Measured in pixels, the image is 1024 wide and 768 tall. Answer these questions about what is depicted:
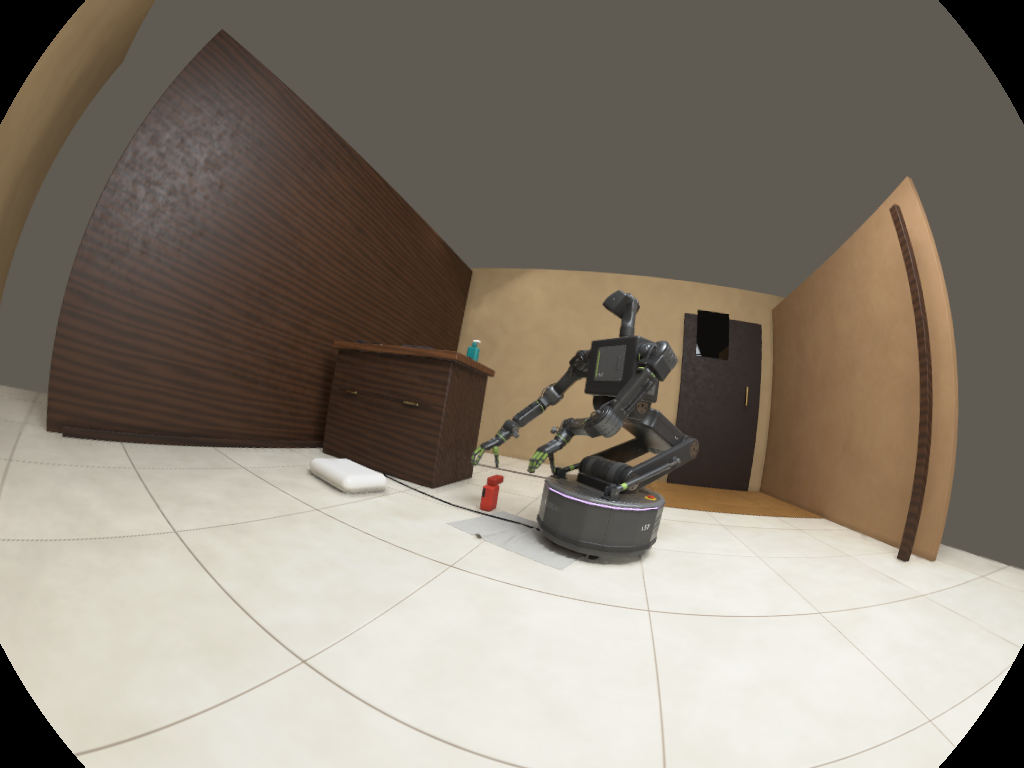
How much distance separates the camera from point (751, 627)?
0.611 meters

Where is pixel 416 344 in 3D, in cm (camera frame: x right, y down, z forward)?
(-100.9, -41.7, 354.5)

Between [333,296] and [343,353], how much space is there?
509 mm

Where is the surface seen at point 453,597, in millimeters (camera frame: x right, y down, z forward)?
(-150, 548, 763)

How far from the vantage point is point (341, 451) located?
6.917 feet

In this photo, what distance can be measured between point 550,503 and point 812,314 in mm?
3121

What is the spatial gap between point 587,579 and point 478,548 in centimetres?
40.0

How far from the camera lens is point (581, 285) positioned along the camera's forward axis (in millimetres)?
4101

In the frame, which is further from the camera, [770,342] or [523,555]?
[770,342]

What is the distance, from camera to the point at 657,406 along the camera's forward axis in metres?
3.658

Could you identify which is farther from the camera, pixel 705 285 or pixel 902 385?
pixel 705 285

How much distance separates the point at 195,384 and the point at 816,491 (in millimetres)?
4427

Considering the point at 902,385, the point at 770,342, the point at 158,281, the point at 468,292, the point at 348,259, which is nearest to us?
the point at 158,281

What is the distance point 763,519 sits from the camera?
185.8cm

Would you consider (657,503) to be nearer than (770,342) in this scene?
Yes

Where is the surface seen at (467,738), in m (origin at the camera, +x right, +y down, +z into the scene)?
(-0.065, 0.519, 0.312)

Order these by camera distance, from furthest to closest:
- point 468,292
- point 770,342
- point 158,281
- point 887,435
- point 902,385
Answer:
point 468,292, point 770,342, point 887,435, point 902,385, point 158,281

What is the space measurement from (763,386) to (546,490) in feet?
11.297

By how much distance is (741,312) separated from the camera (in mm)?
3476

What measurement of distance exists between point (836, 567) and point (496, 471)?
8.385 ft

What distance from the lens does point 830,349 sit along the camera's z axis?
204.2cm

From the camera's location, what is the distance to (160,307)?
1081 mm

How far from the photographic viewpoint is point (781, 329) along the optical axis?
3076mm
